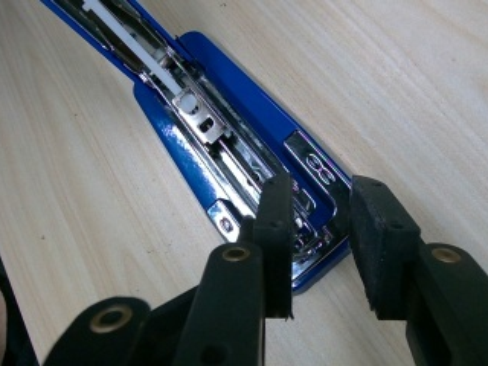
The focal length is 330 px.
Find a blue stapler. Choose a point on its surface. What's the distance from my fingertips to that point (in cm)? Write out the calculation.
Where the fingertips would meet: pixel (319, 208), depth ≈ 11.2 cm
Blue stapler: pixel (234, 141), depth ≈ 14.2 cm
Ahead = object depth − fingertip depth = 14.2 − 11.2 = 3.0 cm
Right of the fingertips ≈ -3.4 cm
Down from the fingertips ≈ -2.7 cm
Straight-line distance = √(ahead² + right² + down²) = √(3.0² + (-3.4)² + (-2.7)²) = 5.3 cm
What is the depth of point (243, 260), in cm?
6.3
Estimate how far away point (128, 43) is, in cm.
13.8
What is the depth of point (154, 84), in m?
0.147
